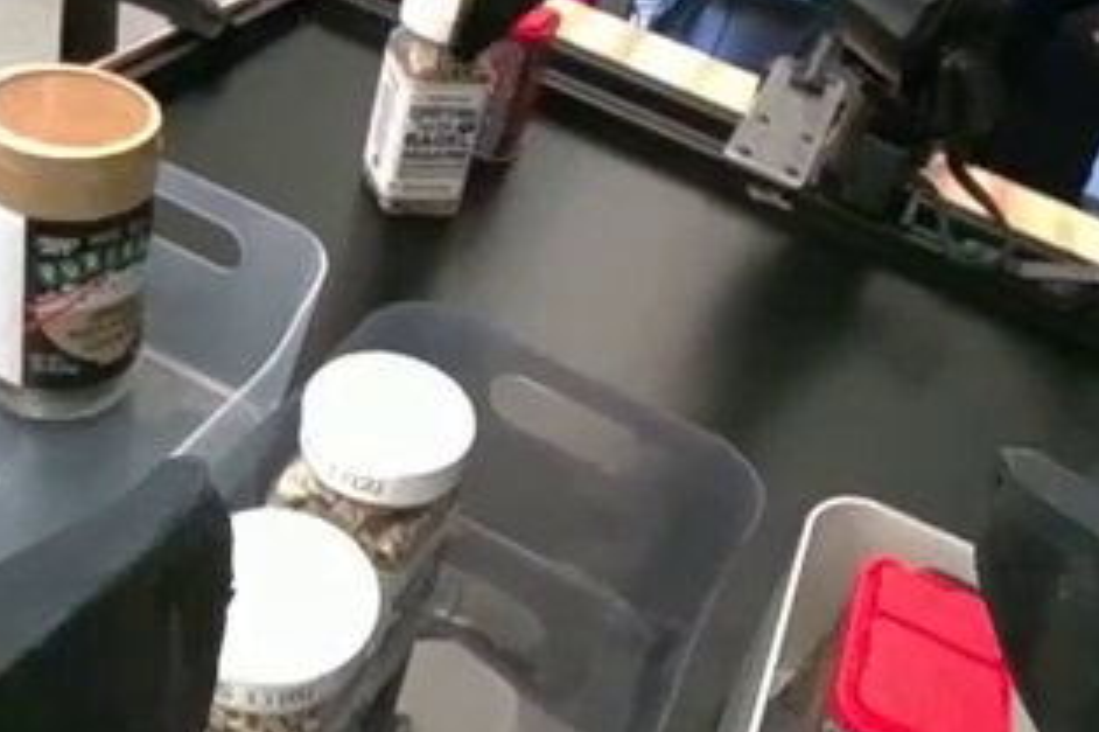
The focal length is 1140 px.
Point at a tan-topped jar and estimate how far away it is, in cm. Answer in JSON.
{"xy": [57, 236], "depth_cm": 36.3}
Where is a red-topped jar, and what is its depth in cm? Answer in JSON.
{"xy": [890, 726], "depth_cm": 30.3}
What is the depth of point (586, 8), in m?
0.885
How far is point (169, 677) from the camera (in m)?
0.088
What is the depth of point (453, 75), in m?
0.548
